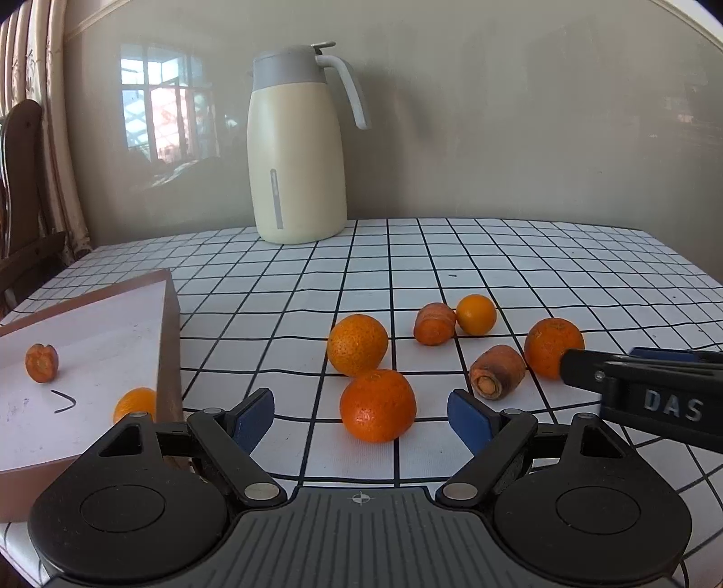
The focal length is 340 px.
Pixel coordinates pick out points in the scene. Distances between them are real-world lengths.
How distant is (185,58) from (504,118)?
576 millimetres

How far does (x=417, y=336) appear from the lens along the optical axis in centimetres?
23.8

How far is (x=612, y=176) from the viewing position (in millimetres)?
473

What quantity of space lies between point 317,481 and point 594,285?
1.121 ft

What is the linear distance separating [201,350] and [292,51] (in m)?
0.368

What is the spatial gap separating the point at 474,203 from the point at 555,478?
546 mm

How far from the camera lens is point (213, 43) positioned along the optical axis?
0.407 meters

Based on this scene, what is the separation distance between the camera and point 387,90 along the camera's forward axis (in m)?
0.453

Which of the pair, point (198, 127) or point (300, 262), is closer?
point (300, 262)

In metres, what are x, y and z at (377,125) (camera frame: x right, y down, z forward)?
(0.026, -0.301, 0.484)

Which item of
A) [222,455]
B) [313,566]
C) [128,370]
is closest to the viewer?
[313,566]

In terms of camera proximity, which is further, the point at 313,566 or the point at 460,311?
the point at 460,311

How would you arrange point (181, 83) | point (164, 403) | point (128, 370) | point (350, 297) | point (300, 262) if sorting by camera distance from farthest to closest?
point (181, 83)
point (300, 262)
point (350, 297)
point (128, 370)
point (164, 403)

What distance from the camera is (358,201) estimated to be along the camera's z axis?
548 mm

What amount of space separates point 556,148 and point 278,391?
0.579m

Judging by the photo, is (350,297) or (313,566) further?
(350,297)

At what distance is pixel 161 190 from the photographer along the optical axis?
0.550 meters

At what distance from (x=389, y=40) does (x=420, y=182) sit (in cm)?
25.5

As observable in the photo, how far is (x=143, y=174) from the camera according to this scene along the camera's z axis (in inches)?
20.96

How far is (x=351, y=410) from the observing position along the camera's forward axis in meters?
0.164

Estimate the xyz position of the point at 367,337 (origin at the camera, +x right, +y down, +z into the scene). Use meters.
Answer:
(0.003, 0.014, 0.203)

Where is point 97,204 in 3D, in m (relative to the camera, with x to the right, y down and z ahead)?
(-0.596, -0.246, 0.561)

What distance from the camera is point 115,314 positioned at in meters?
0.267
